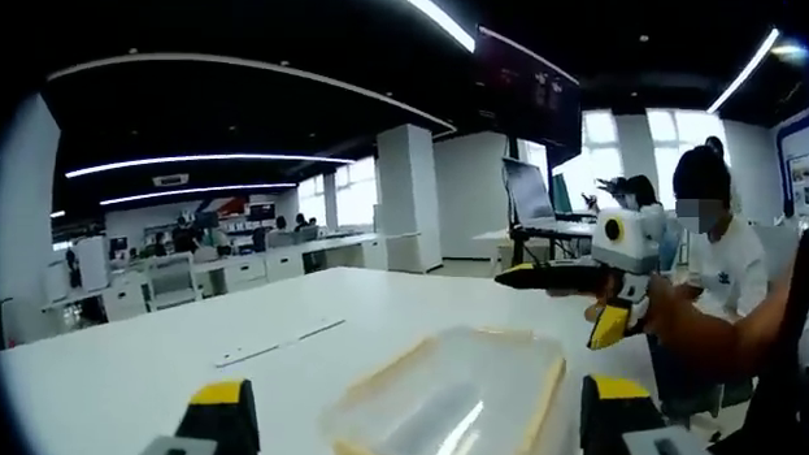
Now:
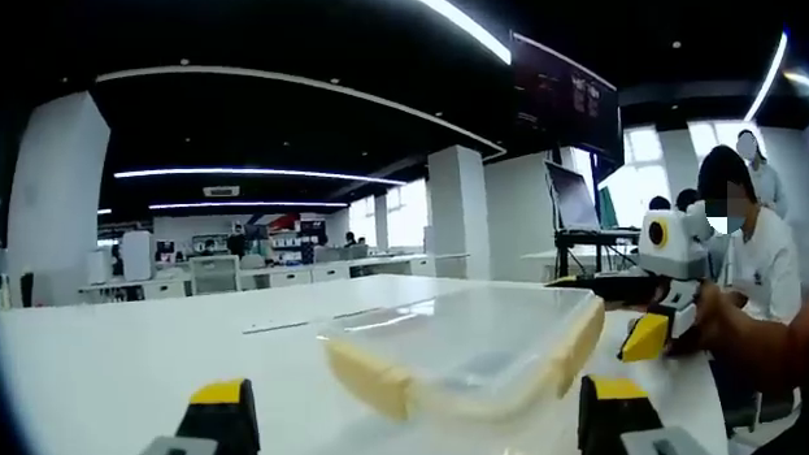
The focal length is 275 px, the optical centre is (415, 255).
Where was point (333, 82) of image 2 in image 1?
[282, 64]
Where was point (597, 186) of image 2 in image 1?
[552, 171]
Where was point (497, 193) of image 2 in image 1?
[448, 170]
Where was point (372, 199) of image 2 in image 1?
[320, 178]
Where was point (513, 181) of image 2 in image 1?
[464, 160]
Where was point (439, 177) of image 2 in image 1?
[389, 156]
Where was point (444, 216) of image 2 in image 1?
[394, 195]
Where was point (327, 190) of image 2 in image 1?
[276, 170]
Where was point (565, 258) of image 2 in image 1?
[520, 250]
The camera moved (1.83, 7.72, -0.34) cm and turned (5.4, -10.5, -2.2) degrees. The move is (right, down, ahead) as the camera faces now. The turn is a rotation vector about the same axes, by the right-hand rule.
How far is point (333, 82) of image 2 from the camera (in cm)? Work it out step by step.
Match in image 1: (282, 64)
Lens distortion: too large to triangulate
Depth ≈ 240.5 cm
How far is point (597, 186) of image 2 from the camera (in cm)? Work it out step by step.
Match in image 1: (552, 171)
Lens distortion: too large to triangulate
Depth ≈ 137.7 cm
